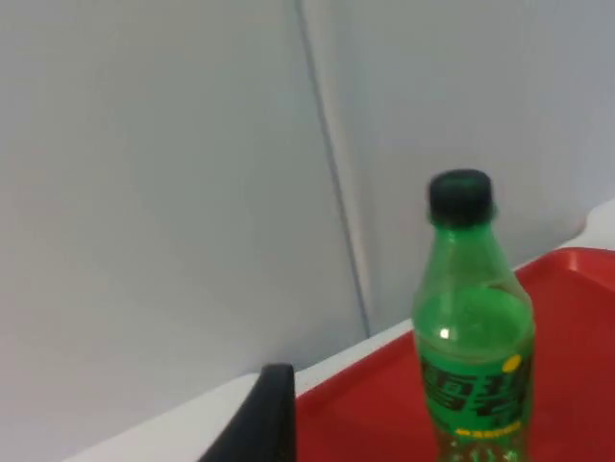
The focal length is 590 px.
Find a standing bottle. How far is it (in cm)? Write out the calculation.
Position in the image: (470, 317)
Opposite edges: (413, 315), (533, 315)
Apparent size = 533 − 413 = 120 px
Physical size ≈ 5.9 cm
Distance = focal length × physical size / apparent size = 590 × 5.9 / 120 = 29.0 cm
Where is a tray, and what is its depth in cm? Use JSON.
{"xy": [577, 317], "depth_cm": 52.1}
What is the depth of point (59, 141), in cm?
38.7
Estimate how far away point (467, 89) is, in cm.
51.0
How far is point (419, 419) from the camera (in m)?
0.461
